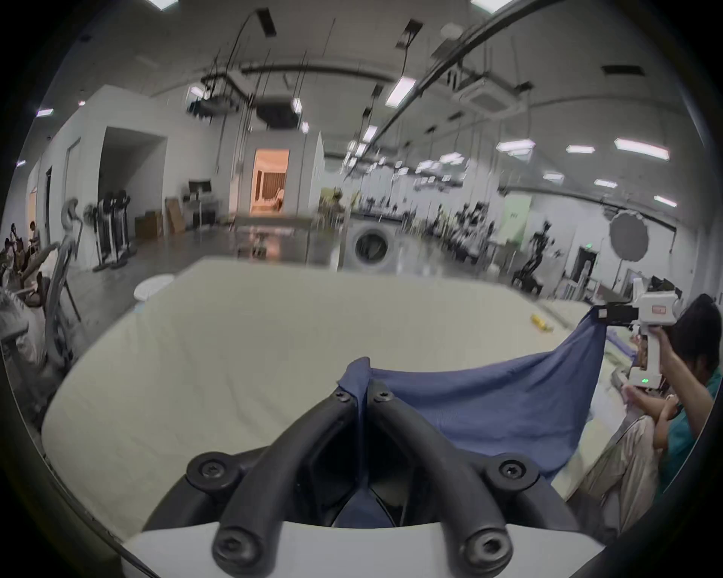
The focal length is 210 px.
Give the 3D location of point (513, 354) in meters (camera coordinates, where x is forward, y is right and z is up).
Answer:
(0.595, 0.523, -0.223)

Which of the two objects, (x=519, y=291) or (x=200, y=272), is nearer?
(x=200, y=272)

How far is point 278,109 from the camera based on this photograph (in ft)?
13.036

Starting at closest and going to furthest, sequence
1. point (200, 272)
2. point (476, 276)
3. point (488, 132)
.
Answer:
point (200, 272), point (476, 276), point (488, 132)

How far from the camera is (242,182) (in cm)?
562.1

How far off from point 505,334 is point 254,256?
3.266 m

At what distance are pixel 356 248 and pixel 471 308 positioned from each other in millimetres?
1557

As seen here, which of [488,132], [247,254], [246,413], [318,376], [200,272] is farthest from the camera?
[488,132]

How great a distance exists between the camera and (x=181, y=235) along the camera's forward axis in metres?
3.741

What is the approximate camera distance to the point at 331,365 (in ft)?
1.556

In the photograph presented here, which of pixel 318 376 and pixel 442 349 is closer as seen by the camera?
pixel 318 376

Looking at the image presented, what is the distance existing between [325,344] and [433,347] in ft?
1.030

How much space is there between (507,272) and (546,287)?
1376 mm

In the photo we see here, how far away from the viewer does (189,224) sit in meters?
4.353

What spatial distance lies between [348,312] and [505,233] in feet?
19.873

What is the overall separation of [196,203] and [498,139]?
998.7 centimetres

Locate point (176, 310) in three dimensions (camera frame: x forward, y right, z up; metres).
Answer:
(0.503, -0.585, -0.065)

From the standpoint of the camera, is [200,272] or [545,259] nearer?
[200,272]

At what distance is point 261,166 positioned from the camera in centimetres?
572.2

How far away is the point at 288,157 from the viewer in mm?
5709

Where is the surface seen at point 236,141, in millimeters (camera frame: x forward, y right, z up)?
(4574, -3694, 4377)

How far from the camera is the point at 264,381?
38.7 cm

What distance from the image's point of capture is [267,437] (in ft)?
0.910
